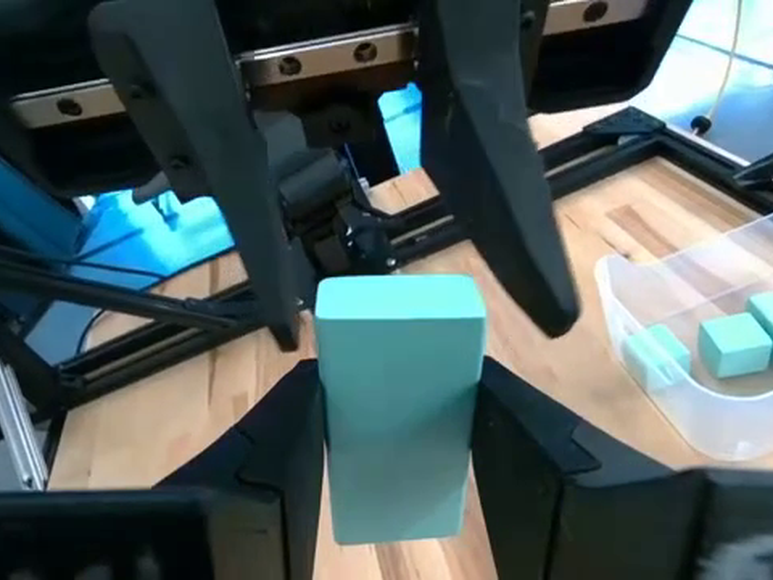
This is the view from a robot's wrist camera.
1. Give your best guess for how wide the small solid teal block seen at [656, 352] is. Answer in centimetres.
3.8 centimetres.
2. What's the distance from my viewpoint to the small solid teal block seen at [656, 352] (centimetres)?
31.5 centimetres.
